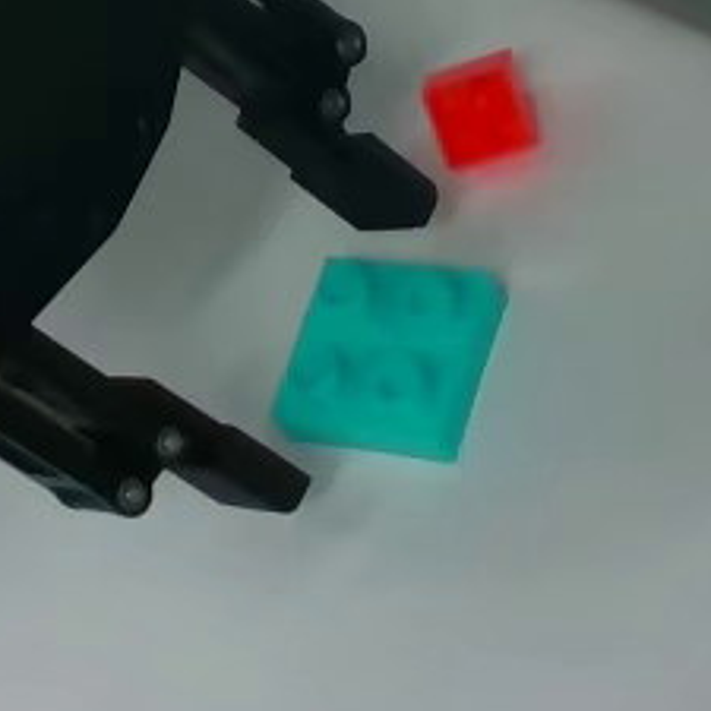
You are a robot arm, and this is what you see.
How far back from the lens is the small red block? No need to be exact. Tell me briefly.
Around 33 centimeters.

